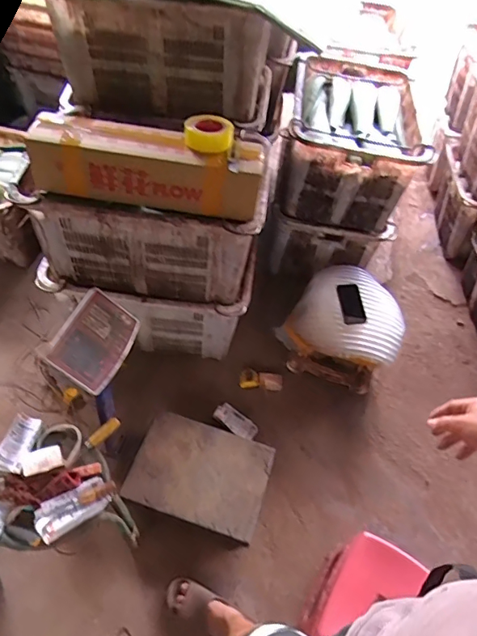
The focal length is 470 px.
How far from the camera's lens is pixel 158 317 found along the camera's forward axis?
5.256 ft

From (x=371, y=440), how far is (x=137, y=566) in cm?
91.2

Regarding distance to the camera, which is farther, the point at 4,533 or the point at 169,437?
the point at 169,437

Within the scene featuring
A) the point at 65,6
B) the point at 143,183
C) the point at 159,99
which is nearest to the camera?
the point at 143,183

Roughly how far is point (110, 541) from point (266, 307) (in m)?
1.148

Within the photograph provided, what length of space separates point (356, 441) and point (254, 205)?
0.979 m

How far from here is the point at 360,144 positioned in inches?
70.32

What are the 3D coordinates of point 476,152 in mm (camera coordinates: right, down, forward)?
(1172, -814, 2299)

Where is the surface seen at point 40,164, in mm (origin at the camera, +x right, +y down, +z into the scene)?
(-515, -399, 1216)

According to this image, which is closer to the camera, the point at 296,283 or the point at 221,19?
the point at 221,19

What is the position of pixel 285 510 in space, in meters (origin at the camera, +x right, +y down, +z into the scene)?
(0.158, 0.643, 1.557)

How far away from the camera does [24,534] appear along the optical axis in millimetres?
1054

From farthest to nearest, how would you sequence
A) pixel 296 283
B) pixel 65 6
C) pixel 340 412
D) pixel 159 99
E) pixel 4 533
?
pixel 296 283 → pixel 340 412 → pixel 159 99 → pixel 65 6 → pixel 4 533

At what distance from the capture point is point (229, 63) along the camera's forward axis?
1419 mm

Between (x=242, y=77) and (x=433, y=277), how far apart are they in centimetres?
152.1

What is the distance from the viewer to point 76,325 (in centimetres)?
107.7

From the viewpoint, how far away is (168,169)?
117.7 centimetres

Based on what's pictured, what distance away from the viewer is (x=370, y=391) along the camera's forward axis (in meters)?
1.844

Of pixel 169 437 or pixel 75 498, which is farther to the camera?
pixel 169 437

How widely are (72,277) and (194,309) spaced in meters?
0.412

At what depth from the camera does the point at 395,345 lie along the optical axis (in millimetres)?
1663

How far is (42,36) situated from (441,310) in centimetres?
236.5

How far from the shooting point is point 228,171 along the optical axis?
1172 mm
